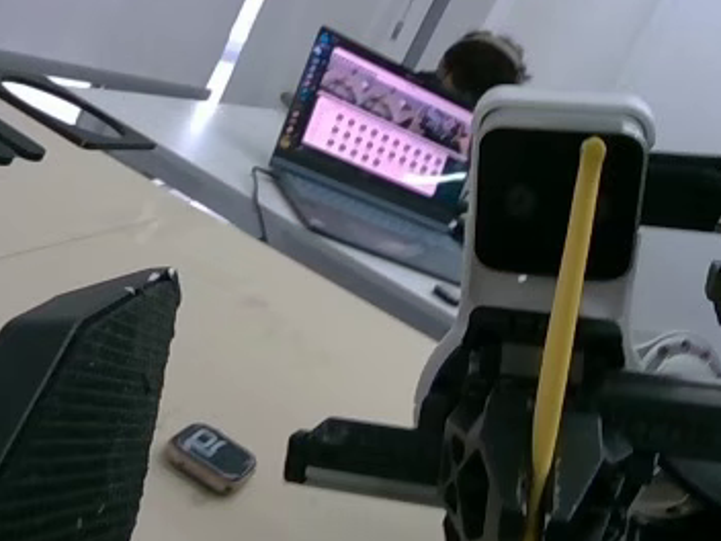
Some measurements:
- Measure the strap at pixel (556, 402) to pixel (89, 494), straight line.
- It comes to 9.4cm.
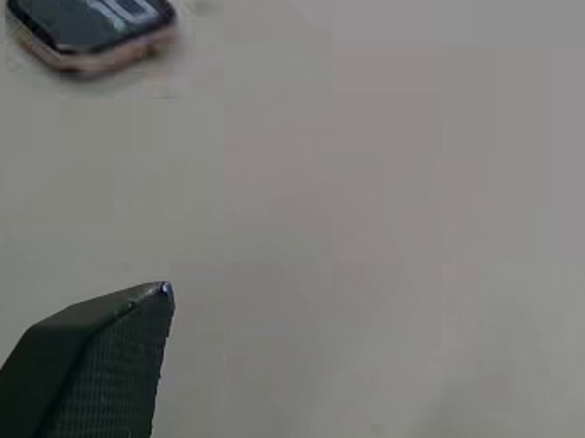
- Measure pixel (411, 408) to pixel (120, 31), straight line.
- It comes to 12.5cm.
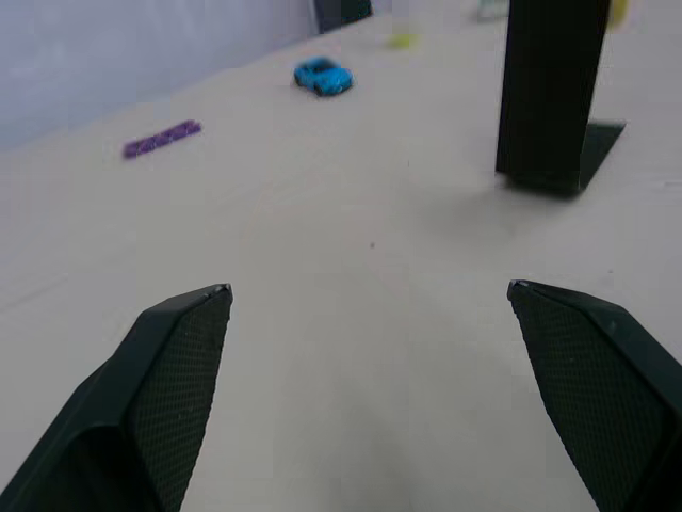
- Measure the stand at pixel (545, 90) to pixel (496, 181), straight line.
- It comes to 6.5cm.
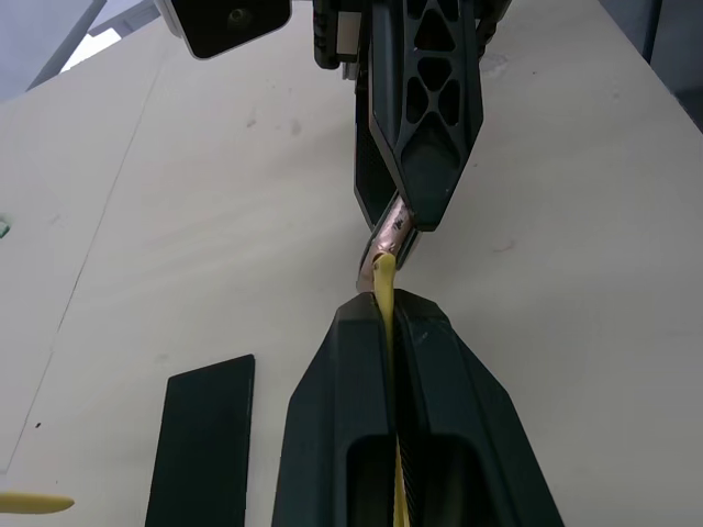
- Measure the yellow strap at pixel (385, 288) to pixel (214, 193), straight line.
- It comes to 25.7cm.
